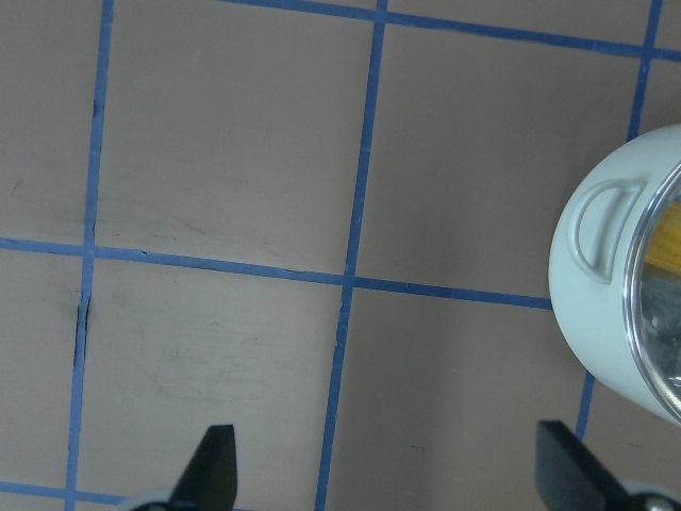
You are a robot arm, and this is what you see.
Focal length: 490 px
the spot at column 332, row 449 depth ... 47.4 centimeters
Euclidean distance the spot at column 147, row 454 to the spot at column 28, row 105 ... 34.0 centimeters
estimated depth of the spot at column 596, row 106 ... 44.7 centimeters
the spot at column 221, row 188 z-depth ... 45.0 centimeters
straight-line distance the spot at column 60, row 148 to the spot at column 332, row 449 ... 37.7 centimeters
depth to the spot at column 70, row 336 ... 46.1 centimeters
